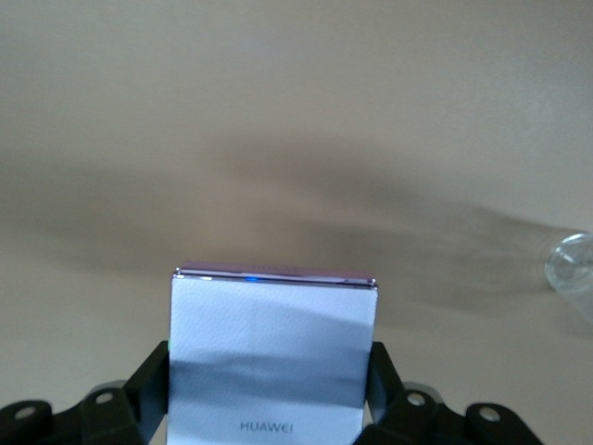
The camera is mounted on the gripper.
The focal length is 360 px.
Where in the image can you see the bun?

Not visible

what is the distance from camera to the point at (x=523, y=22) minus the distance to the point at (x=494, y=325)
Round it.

About -4 inches

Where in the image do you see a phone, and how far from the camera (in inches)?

(x=273, y=357), 5 inches

